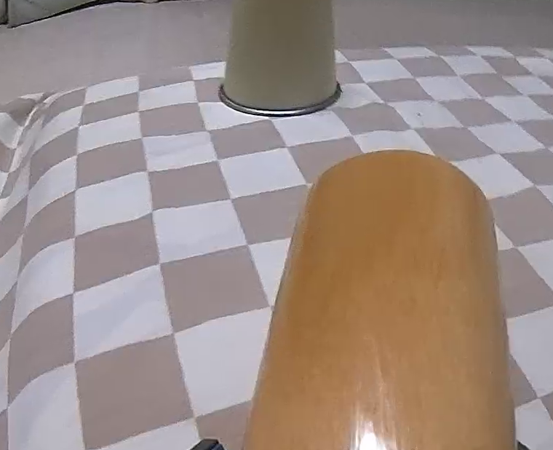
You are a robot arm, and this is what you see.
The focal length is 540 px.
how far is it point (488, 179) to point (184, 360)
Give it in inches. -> My estimate is 7.6 inches.
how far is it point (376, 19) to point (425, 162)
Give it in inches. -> My estimate is 27.3 inches.
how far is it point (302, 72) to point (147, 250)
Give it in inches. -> My estimate is 6.5 inches.
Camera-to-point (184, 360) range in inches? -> I'd say 7.6 inches.
